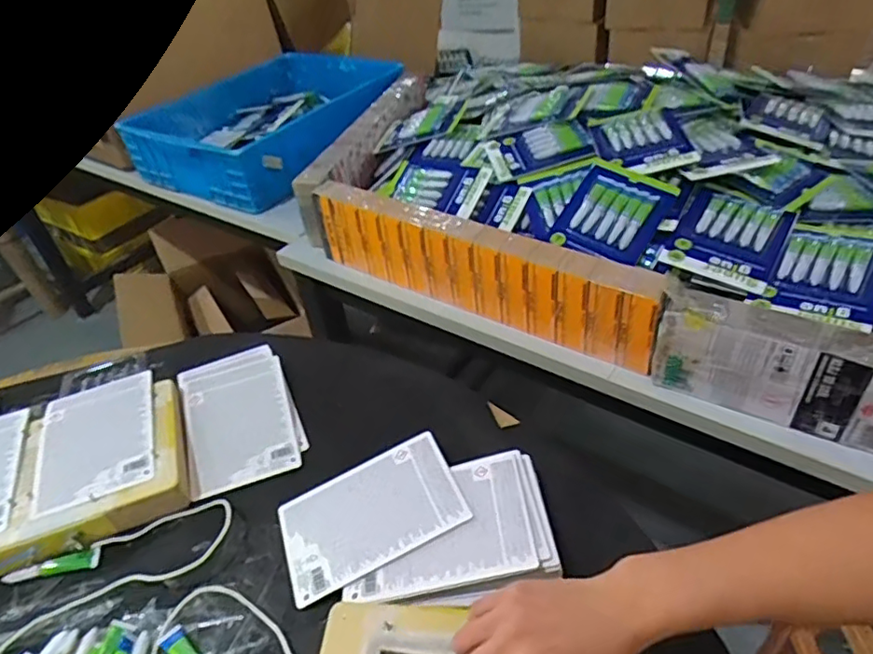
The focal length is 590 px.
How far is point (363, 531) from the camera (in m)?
0.561
